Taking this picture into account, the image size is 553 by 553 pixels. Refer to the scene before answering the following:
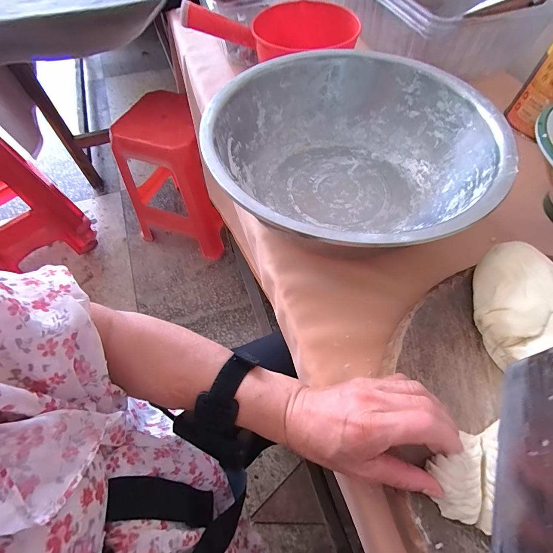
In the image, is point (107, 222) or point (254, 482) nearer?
point (254, 482)

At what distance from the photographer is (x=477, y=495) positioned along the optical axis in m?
0.205

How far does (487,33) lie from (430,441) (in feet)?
2.131

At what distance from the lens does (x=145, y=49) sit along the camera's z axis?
199.6cm

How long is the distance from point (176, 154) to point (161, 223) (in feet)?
1.261

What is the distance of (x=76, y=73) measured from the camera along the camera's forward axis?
179.6cm

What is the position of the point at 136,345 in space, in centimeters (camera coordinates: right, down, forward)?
(-11.8, 5.8, 25.2)

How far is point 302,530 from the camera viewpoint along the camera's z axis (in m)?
0.788

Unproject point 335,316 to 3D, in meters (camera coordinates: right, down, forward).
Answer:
(0.065, 0.044, 0.331)

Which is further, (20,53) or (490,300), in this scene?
(20,53)

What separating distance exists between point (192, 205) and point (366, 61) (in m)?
0.787

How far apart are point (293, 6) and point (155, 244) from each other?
98.3 centimetres

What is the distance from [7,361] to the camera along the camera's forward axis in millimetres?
182

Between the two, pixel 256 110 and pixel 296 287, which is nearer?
pixel 296 287

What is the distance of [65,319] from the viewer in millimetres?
202

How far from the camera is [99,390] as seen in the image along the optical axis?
8.75 inches

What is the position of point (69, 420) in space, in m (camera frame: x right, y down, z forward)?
(-0.129, 0.090, 0.187)

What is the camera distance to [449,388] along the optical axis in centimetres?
25.8

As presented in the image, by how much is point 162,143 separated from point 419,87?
76.2 centimetres

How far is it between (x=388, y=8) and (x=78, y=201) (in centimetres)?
138.5

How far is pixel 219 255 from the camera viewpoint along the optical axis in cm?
122.2

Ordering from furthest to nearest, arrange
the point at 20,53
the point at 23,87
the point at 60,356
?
the point at 23,87 → the point at 20,53 → the point at 60,356

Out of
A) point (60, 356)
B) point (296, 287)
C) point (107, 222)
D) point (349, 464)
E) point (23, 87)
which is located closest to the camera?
point (60, 356)
